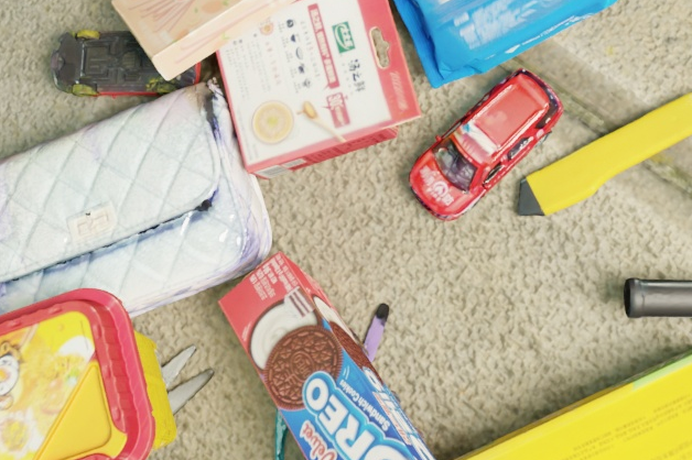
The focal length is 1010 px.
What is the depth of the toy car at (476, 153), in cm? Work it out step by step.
Edge pixels: (421, 203), (548, 84)
Physical span ≈ 11.9 cm
Span in pixels = sqrt((548 - 421)^2 + (203 - 84)^2) = 174 px
Depth = focal length * physical span / span in pixels = 1010 * 11.9 / 174 = 69.1 cm
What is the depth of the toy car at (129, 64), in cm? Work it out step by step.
Edge pixels: (50, 60), (201, 67)
Physical span ≈ 10.9 cm
Span in pixels = sqrt((201 - 50)^2 + (67 - 60)^2) = 151 px
Depth = focal length * physical span / span in pixels = 1010 * 10.9 / 151 = 72.9 cm
